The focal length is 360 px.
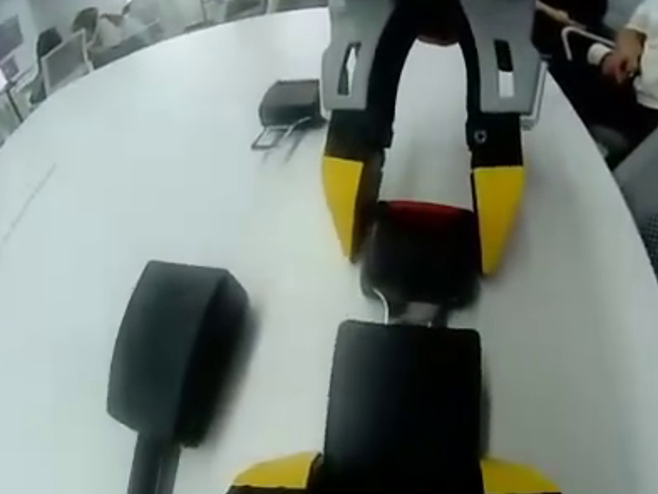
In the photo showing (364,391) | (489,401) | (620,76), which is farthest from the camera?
(620,76)

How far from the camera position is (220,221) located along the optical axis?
20.4 centimetres

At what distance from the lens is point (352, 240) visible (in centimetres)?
16.6

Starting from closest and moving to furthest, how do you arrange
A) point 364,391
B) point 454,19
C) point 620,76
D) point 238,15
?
1. point 364,391
2. point 454,19
3. point 620,76
4. point 238,15

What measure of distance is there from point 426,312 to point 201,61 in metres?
0.48

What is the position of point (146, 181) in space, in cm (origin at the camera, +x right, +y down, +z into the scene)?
(-14.5, -5.4, 25.2)

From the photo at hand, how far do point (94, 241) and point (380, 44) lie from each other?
223 millimetres

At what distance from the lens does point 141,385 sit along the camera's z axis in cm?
11.7

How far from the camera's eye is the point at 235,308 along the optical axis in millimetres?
150

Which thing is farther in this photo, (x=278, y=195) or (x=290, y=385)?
(x=278, y=195)

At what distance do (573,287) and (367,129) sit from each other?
0.408ft

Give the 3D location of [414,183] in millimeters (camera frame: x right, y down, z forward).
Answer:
(49, -38, 202)

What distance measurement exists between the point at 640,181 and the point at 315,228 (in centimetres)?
22.9

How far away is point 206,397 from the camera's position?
0.428 feet

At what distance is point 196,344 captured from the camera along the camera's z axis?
12.7 cm

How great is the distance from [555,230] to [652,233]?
98 millimetres

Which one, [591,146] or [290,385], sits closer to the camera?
[290,385]

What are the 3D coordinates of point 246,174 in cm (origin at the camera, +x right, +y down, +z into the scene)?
(-5.5, -4.8, 23.0)

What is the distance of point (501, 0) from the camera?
11.5cm

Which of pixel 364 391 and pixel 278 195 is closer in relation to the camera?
pixel 364 391

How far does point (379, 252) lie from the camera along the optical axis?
0.15 m

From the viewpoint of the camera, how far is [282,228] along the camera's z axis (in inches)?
7.55

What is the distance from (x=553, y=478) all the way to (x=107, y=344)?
0.22 metres
